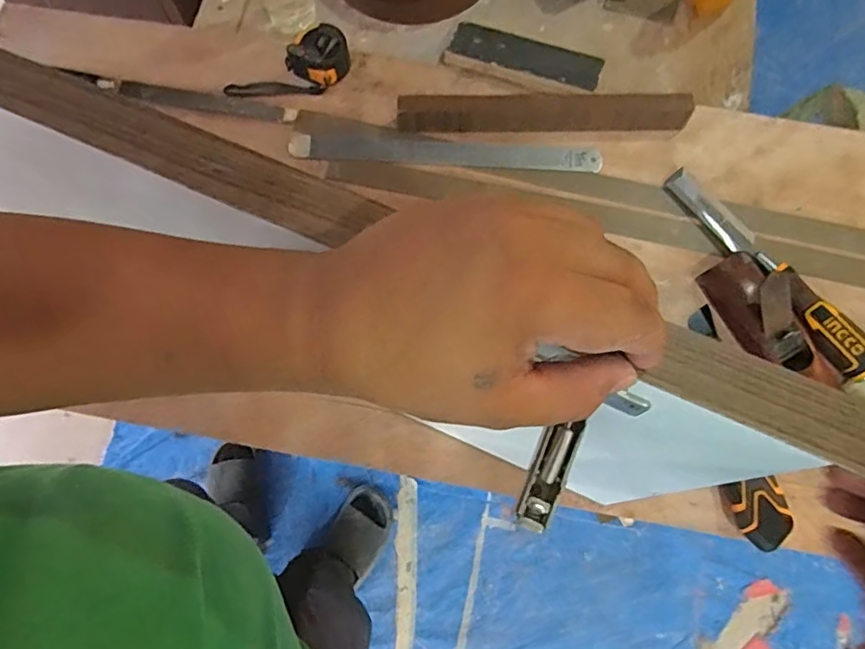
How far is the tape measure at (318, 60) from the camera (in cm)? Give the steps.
Edge pixels: (284, 60), (351, 60)
Physical span ≈ 7.4 cm
Apparent span = 351 - 284 = 67 px
Focal length ≈ 570 px
Depth = focal length * physical span / apparent span = 570 * 7.4 / 67 = 63.0 cm
